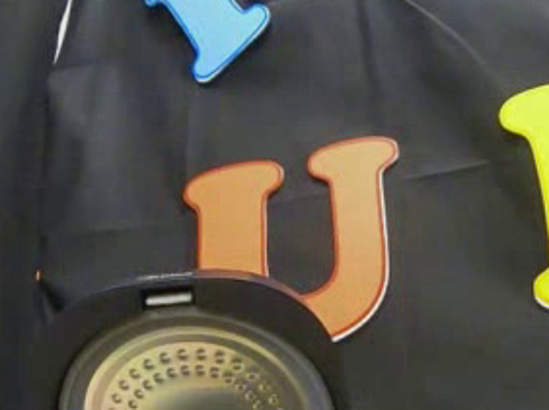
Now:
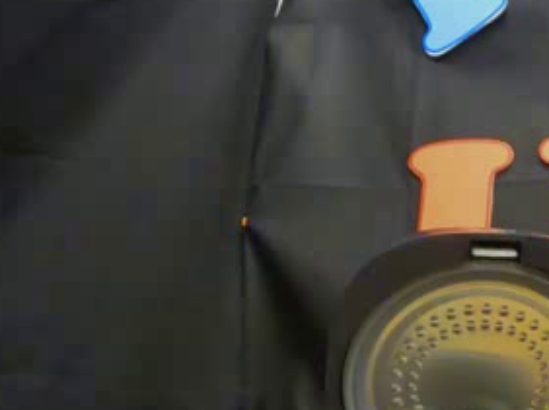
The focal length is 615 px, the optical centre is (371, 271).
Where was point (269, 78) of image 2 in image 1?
[50, 127]
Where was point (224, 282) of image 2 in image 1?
[30, 337]
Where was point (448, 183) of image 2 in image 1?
[222, 212]
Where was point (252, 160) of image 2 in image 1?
[42, 210]
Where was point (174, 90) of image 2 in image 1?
out of view
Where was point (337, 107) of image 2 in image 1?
[115, 146]
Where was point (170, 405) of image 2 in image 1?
out of view
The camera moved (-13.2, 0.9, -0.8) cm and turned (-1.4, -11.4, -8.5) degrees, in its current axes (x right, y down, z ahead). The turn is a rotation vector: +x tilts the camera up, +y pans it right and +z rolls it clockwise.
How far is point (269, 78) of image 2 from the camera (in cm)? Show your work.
Match in image 1: (50, 127)
Lens distortion: too large to triangulate
Estimated depth ≈ 105.2 cm
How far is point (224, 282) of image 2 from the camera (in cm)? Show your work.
Match in image 1: (30, 337)
Lens distortion: too large to triangulate
Estimated depth ≈ 96.0 cm
